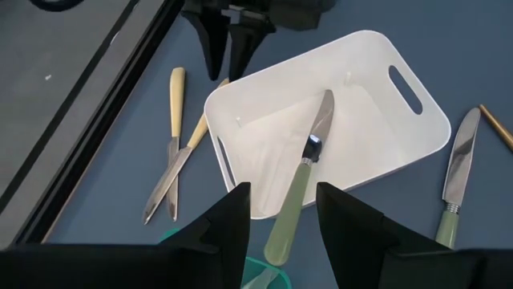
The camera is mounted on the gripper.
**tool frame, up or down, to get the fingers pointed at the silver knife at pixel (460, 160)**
down

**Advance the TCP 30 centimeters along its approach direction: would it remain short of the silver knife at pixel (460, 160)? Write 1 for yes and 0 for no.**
0

